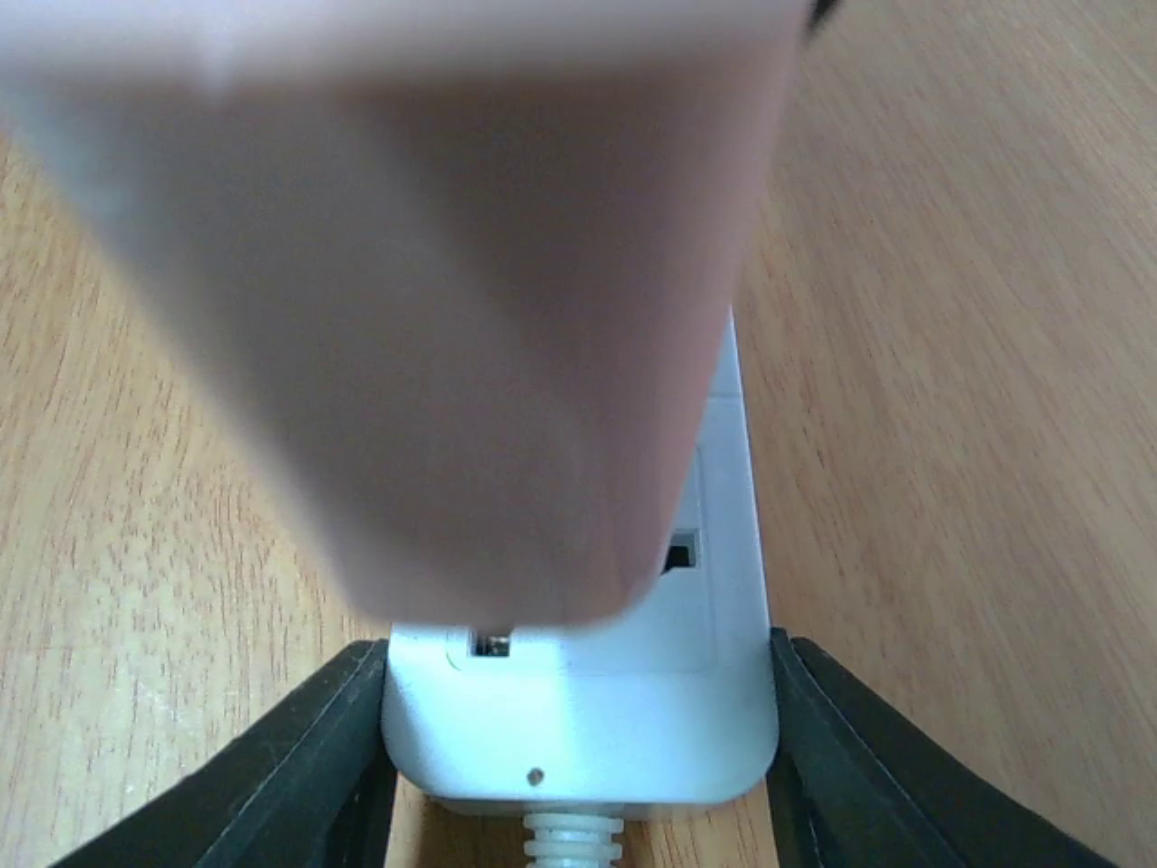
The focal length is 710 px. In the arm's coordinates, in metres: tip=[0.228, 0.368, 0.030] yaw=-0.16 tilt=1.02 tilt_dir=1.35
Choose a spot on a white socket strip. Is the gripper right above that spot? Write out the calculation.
White socket strip: at (579, 715)
Where the gripper would land: (577, 680)
Offset right in the picture ≈ -0.001 m
Offset up in the picture ≈ -0.006 m
Picture right, in the arm's axes = (cos(yaw), sin(yaw)) = (cos(-0.16), sin(-0.16)) = (0.987, -0.159)
Picture up, in the arm's axes = (-sin(yaw), cos(yaw)) = (0.159, 0.987)
Move = offset right * picture right + offset up * picture up = -0.001 * (0.987, -0.159) + (-0.006) * (0.159, 0.987) = (-0.002, -0.006) m
New position = tip + move = (0.228, 0.368) + (-0.002, -0.006) = (0.226, 0.362) m
Distance to move = sqrt((-0.002)^2 + (-0.006)^2) = 0.006 m
Lined up (within 0.02 m)? 0.006 < 0.02, so yes
